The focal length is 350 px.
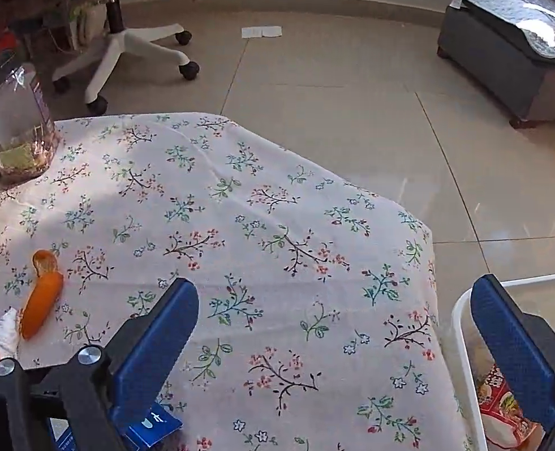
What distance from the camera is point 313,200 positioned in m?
0.373

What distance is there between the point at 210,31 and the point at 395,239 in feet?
4.401

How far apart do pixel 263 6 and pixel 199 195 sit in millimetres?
1479

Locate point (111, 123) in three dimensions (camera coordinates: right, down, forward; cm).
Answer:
(-24.9, -13.9, 45.5)

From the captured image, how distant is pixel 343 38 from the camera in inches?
49.04

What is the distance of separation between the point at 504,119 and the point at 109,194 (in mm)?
1111

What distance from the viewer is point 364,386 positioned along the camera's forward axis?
0.770ft

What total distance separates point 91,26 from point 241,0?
0.752 metres

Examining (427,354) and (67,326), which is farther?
(67,326)

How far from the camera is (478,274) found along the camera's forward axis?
0.587 meters

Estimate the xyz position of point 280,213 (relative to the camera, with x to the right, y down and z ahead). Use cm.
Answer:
(0.3, -1.2, 35.6)

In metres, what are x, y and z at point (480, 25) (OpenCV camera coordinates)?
(0.664, -0.667, 0.884)

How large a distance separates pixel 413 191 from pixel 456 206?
104 millimetres

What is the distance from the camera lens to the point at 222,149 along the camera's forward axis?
0.424 metres

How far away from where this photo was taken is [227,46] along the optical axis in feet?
3.926

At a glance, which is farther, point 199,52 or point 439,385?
point 199,52

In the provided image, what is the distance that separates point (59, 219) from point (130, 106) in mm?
714

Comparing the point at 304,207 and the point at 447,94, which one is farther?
the point at 447,94

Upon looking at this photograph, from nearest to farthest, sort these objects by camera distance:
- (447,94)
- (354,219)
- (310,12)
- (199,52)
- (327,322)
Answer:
(327,322)
(354,219)
(447,94)
(199,52)
(310,12)

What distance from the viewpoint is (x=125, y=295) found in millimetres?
297

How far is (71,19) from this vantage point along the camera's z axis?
3.886 ft

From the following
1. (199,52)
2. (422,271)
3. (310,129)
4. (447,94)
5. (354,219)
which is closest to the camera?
(422,271)

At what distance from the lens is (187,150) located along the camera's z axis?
0.415 meters
